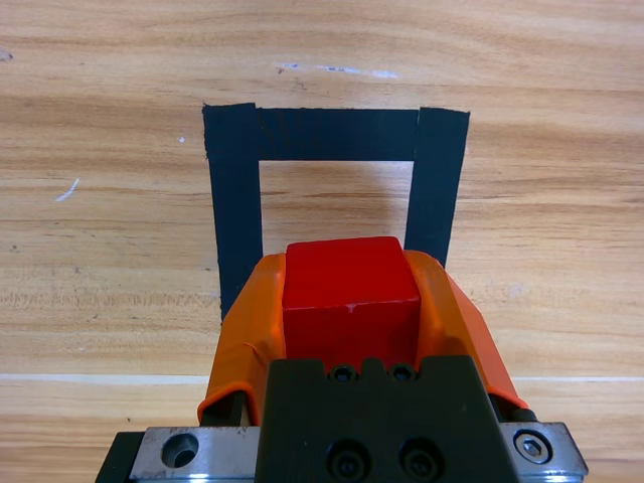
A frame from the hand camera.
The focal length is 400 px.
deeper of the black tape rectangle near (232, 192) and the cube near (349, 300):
the black tape rectangle
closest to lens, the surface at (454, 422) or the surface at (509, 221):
the surface at (454, 422)
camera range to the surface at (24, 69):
144 mm
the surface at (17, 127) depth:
151 mm
